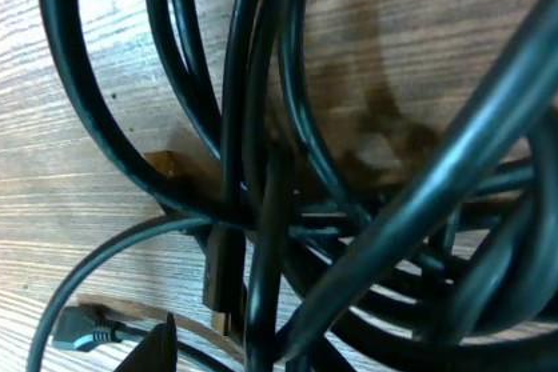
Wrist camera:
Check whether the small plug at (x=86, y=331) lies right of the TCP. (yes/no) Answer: no
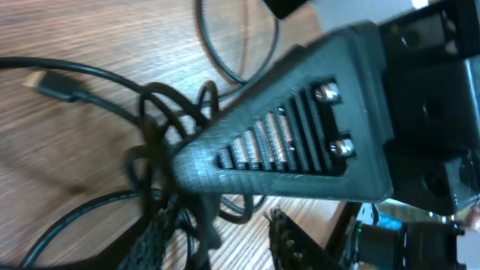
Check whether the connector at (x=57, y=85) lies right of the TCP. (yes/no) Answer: no
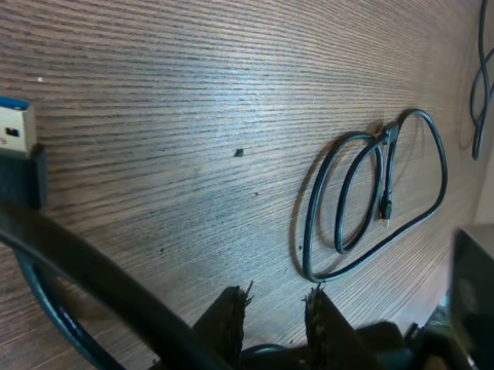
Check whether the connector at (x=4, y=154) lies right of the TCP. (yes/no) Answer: no
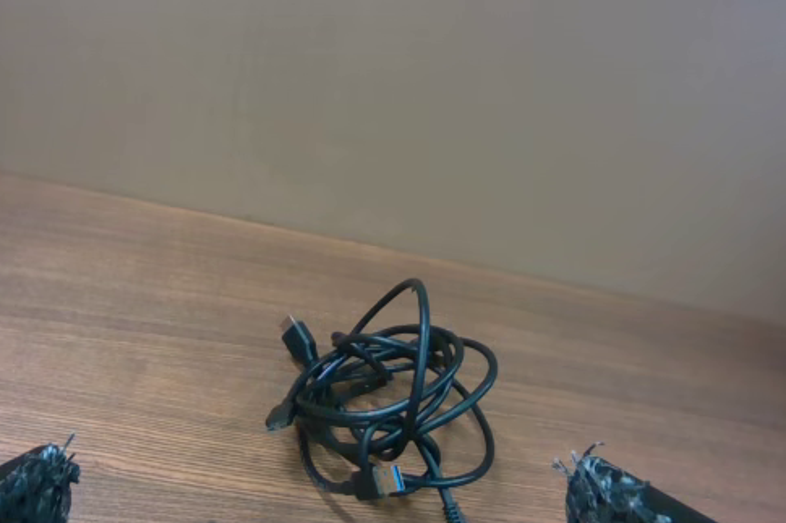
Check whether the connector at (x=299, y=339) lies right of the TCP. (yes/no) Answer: no
